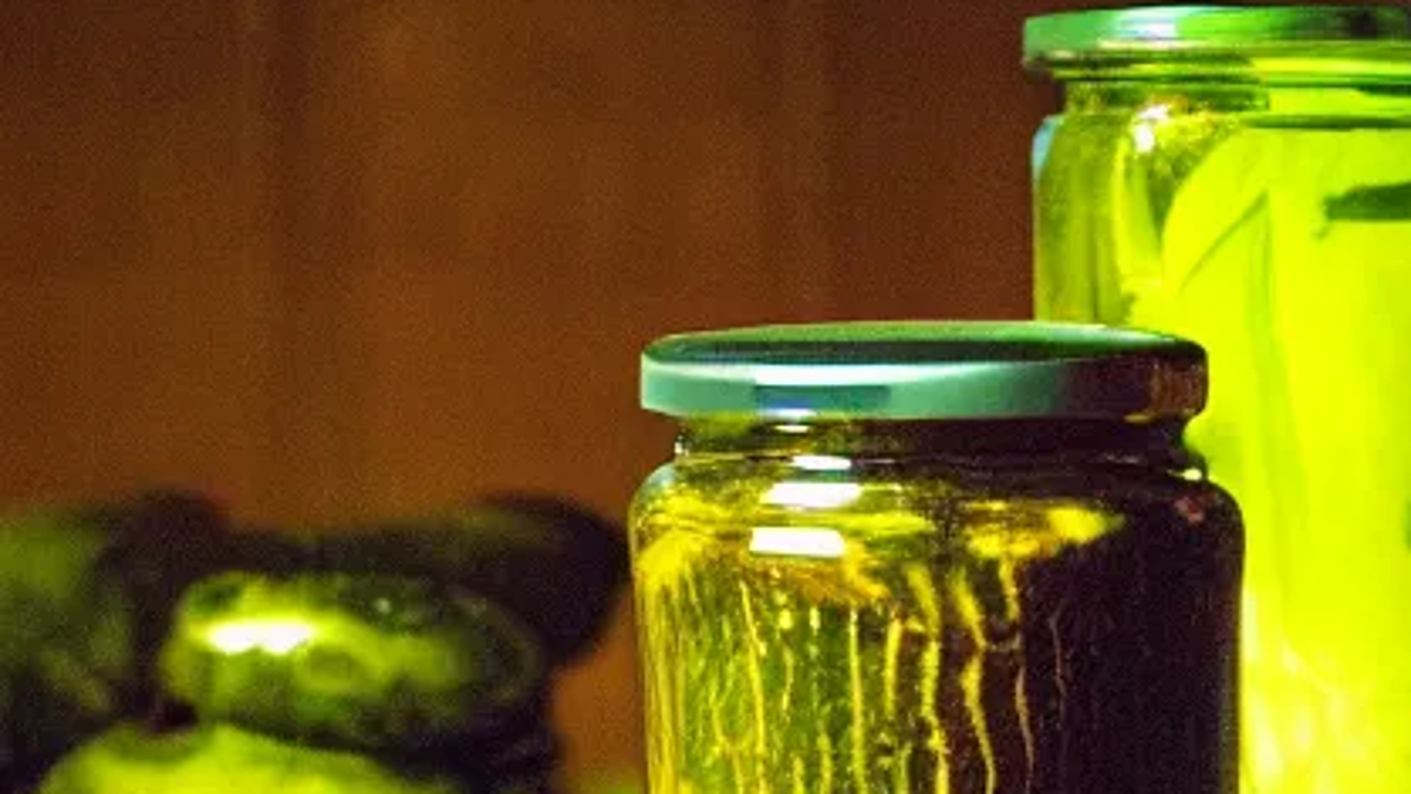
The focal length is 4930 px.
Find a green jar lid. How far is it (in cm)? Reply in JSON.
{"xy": [926, 369], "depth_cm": 66.2}
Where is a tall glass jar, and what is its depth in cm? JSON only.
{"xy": [1321, 474], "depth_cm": 75.1}
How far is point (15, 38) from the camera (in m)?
0.927
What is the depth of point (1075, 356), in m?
0.669
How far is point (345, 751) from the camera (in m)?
0.840
